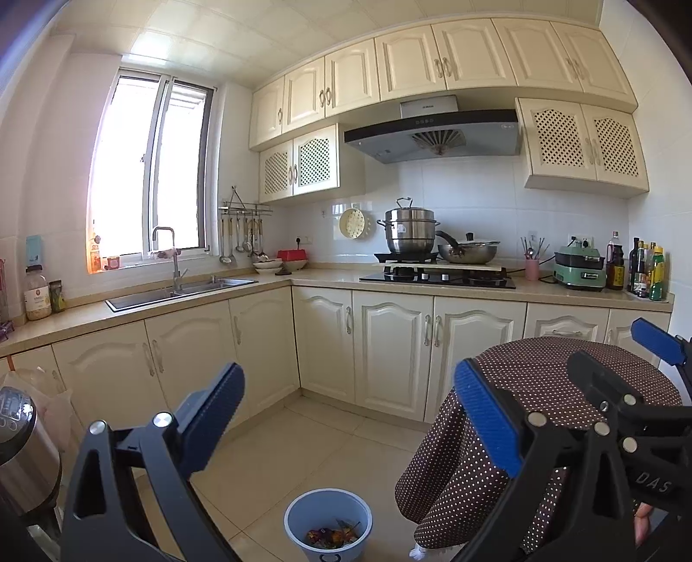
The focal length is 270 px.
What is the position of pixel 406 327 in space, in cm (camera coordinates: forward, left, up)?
(119.3, -26.5, -17.1)

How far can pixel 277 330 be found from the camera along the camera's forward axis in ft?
4.768

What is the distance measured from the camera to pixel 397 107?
1.238 m

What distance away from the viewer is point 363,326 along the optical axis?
1316 millimetres

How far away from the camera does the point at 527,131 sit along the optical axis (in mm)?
924

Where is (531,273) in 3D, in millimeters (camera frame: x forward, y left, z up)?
(1184, -980, 84)

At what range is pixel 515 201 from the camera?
1289 millimetres

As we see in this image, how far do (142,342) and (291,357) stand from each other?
91.4cm

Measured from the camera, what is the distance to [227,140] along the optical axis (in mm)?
1614

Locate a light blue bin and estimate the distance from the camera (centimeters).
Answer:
(325,505), 64.7 centimeters

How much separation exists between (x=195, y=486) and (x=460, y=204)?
6.792ft

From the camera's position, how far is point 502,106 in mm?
1015

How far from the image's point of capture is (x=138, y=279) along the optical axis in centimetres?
118.2

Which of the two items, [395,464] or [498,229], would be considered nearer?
[395,464]

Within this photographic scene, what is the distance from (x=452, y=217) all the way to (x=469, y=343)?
834mm

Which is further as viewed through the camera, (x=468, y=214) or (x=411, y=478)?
(x=468, y=214)

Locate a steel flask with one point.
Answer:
(21, 454)

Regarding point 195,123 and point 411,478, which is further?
point 195,123

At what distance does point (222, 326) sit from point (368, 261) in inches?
43.54

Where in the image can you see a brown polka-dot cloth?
(541, 367)
